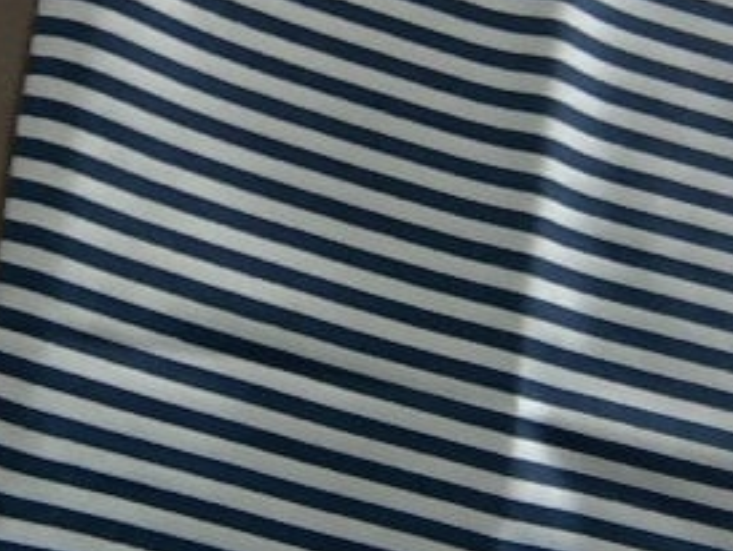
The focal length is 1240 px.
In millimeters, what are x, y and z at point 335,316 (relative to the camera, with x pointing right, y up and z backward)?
(-5, -7, -200)

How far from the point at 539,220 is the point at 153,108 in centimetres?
6.6

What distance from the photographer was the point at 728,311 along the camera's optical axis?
21.8cm

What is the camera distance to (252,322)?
196mm

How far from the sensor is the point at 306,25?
201 millimetres

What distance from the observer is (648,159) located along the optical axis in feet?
0.709

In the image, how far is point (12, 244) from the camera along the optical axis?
0.184m

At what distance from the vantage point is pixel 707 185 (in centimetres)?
21.9

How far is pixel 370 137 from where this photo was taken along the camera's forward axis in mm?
203

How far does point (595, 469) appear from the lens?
209mm

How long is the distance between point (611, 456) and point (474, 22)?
7.5cm

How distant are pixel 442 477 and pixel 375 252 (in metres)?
0.037

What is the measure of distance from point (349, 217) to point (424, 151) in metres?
0.017

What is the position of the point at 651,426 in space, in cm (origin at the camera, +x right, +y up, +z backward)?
(4.7, -2.5, -21.3)

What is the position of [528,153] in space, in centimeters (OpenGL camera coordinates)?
(2.7, 2.0, -20.9)

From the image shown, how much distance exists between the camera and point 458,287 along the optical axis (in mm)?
206

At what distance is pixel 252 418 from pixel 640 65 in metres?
0.090

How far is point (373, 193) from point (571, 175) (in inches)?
1.34
